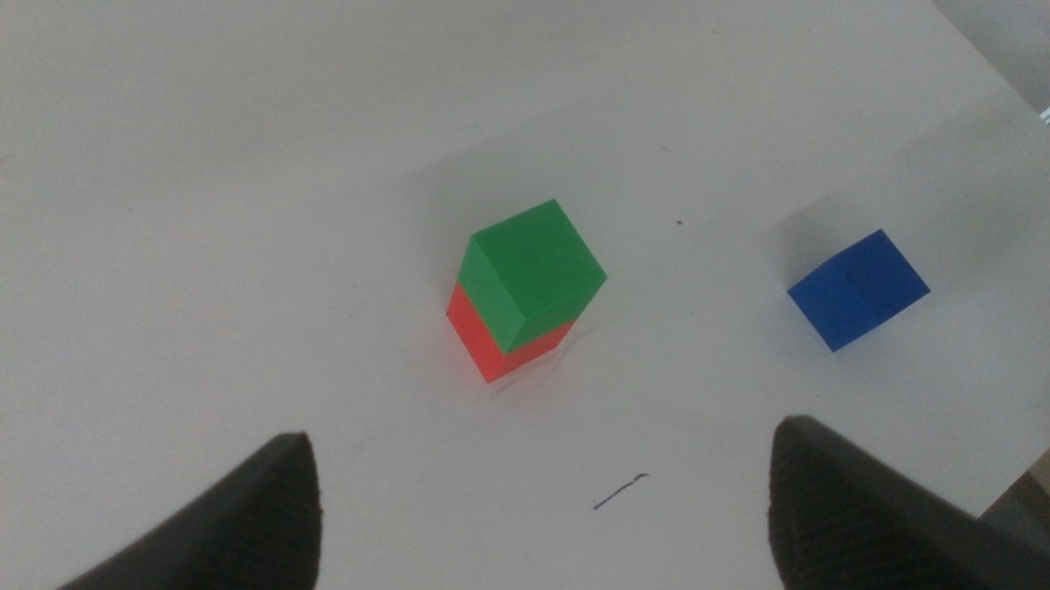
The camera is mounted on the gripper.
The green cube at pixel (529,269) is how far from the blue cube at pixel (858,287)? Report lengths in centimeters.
21.9 cm
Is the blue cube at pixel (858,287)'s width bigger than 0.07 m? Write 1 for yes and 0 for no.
0
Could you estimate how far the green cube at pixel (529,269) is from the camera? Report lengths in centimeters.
35.0 cm
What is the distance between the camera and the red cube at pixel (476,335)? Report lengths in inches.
15.8 in
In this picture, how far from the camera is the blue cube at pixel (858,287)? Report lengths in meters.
0.445 m
